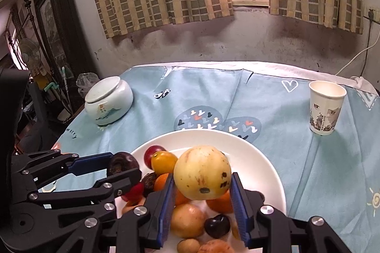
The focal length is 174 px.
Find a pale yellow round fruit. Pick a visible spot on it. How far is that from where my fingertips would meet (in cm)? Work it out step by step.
Where the fingertips would meet: at (206, 181), depth ≈ 12.9 cm
Pale yellow round fruit: at (202, 172), depth ≈ 10.0 cm
Ahead = object depth - fingertip depth = 10.0 - 12.9 = -2.9 cm
Right of the fingertips ≈ -0.2 cm
Down from the fingertips ≈ -1.4 cm
Distance = sqrt(ahead^2 + right^2 + down^2) = sqrt((-2.9)^2 + (-0.2)^2 + (-1.4)^2) = 3.2 cm
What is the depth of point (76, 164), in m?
0.134
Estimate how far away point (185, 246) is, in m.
0.165
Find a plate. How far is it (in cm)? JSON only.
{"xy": [263, 164], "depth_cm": 22.4}
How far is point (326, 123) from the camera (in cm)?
24.5
